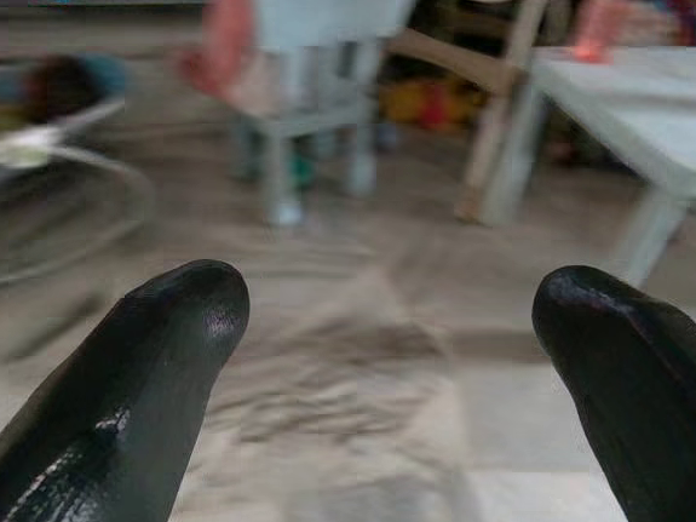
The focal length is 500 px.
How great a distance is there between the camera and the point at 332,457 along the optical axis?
2.734 feet

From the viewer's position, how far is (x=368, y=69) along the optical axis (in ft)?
3.59

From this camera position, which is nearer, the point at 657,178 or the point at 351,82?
the point at 657,178

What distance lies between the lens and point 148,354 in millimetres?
67

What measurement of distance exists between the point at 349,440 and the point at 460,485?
199 mm

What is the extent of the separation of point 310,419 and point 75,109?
2.610 feet

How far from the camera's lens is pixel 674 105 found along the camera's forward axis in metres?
0.87

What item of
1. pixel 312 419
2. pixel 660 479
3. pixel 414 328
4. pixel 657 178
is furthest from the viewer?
pixel 414 328

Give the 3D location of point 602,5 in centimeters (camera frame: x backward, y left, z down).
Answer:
(-95.3, -50.3, -50.6)

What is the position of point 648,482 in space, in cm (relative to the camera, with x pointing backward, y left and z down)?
(-6.7, -4.2, 3.1)

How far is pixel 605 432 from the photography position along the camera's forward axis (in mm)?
77

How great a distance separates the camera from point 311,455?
2.734ft

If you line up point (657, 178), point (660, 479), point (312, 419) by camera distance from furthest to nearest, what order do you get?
1. point (312, 419)
2. point (657, 178)
3. point (660, 479)

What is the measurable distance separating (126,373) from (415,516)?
83.1cm

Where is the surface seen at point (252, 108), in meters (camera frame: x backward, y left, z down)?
(-1.058, 0.204, -0.327)

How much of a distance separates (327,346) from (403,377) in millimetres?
159

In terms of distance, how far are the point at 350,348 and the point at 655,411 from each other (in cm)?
92.0

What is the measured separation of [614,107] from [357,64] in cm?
52.1

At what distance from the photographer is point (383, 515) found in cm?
78.2

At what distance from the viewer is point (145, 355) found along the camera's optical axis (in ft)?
0.22

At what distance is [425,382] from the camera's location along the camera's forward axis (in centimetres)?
93.1

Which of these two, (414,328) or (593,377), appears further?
(414,328)

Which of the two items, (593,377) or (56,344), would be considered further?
(56,344)
